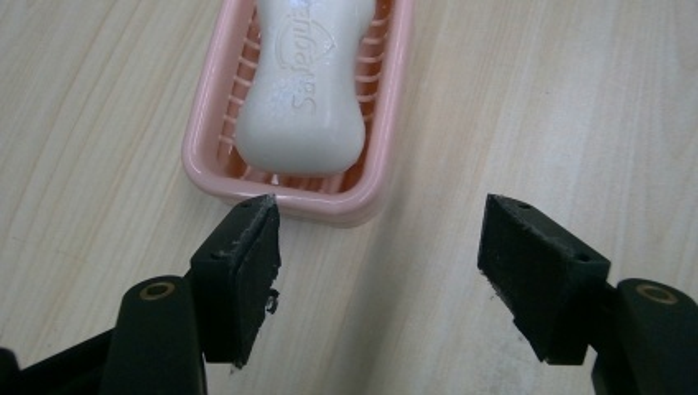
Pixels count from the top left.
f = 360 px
Assess if pixel (x=30, y=37) is at a larger distance from the camera than pixel (x=637, y=295). yes
bar visible? yes
